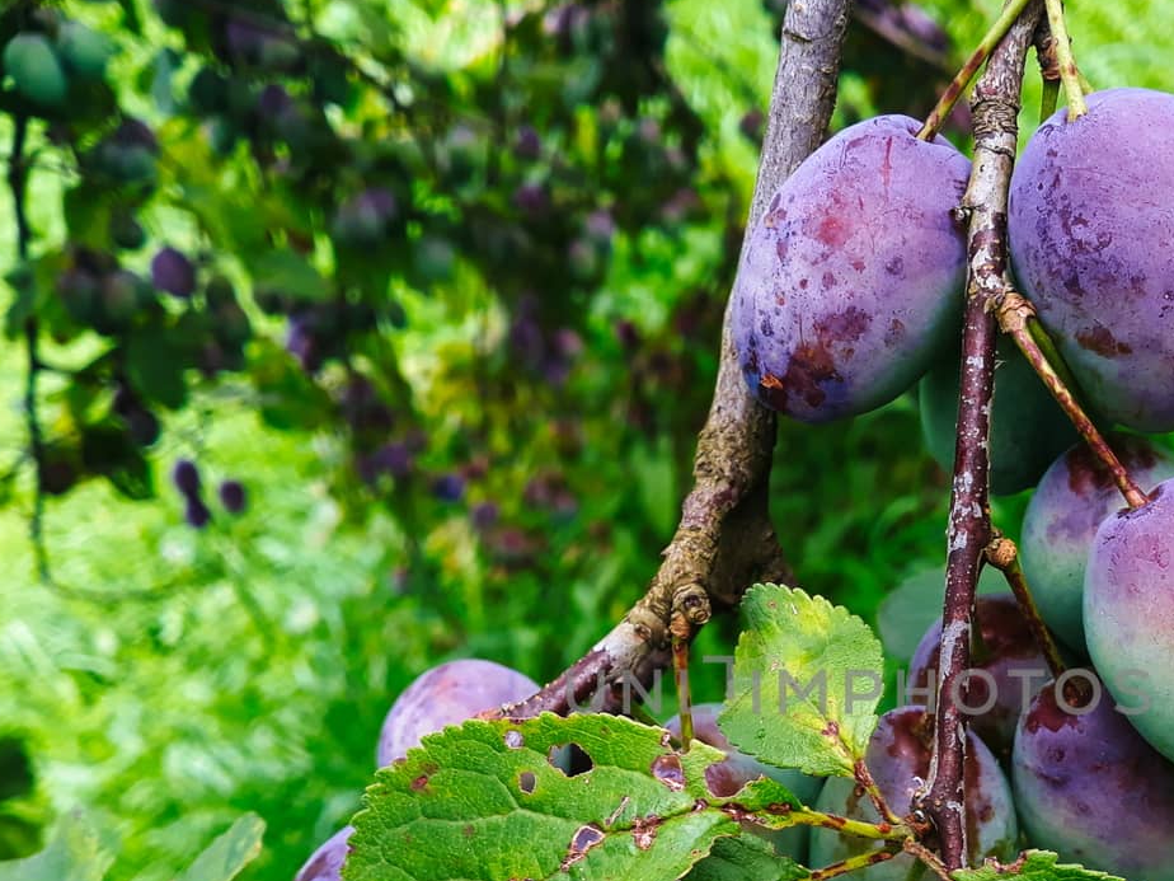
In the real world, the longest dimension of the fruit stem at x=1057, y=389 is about 0.031 m.
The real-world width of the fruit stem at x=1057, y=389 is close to 0.002 m.
